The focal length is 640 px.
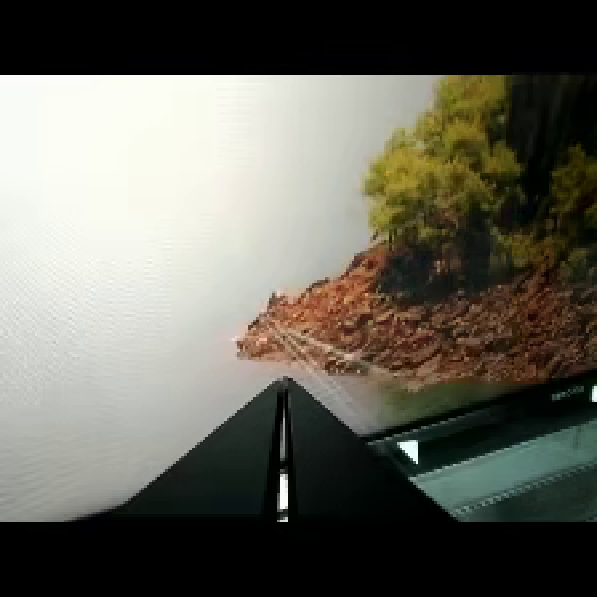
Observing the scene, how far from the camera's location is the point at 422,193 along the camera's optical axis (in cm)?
34.7

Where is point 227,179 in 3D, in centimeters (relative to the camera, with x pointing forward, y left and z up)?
(31.0, 2.4, 6.3)

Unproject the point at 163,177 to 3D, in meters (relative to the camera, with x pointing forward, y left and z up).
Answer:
(0.301, 0.054, 0.062)

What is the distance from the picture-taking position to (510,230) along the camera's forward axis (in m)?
0.373

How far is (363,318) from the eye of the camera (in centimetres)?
36.1

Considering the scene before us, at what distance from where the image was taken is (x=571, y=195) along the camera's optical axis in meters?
0.378

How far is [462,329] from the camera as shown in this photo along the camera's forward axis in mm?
386

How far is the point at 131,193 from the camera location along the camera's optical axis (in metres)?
0.298

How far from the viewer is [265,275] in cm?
33.3

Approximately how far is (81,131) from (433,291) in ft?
0.683

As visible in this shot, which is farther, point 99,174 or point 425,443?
point 425,443

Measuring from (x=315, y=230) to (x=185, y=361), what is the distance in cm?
9.6

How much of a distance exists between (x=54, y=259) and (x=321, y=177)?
13.6 centimetres

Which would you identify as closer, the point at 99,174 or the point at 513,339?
the point at 99,174

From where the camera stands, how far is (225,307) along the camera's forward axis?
13.06 inches

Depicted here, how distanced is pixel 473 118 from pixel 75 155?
0.671 feet

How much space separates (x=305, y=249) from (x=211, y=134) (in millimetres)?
76

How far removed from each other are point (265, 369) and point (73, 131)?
0.155 meters

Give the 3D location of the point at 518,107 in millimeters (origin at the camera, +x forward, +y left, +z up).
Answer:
(347, -130, 109)

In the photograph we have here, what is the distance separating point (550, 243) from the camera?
38.5 centimetres
